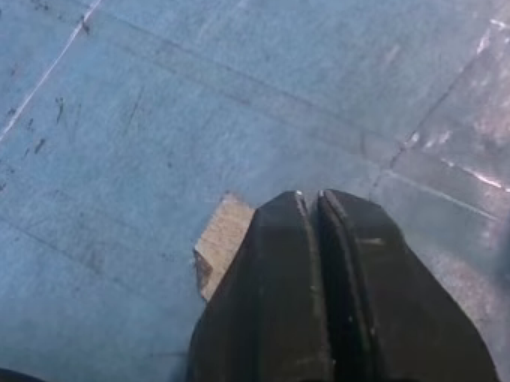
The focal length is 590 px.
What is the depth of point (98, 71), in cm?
12.0
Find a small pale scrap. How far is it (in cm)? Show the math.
Position in the image: (216, 246)
Edges: (198, 282), (241, 201)
Apparent span = √((241 - 198)² + (282 - 201)²) = 92 px
Real span ≈ 1.6 cm
Depth = focal length · real span / apparent span = 590 · 1.6 / 92 = 10.3 cm
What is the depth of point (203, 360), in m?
0.066
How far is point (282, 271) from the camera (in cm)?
7.2
